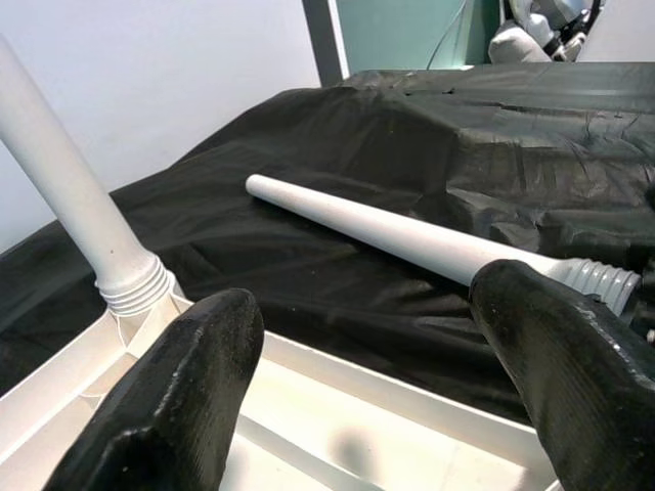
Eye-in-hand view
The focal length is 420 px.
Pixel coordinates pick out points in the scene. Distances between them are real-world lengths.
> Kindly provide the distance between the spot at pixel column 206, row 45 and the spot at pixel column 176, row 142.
approximately 0.148m
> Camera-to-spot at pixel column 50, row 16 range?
approximately 0.452m
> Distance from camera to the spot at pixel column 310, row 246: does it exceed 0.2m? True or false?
true
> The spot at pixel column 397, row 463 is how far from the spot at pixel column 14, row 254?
approximately 0.429m
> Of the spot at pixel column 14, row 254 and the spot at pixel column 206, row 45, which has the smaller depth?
the spot at pixel column 14, row 254
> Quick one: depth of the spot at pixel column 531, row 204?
approximately 0.338m
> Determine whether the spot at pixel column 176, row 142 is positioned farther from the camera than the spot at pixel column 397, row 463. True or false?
true
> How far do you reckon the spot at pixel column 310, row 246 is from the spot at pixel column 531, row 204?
approximately 0.185m
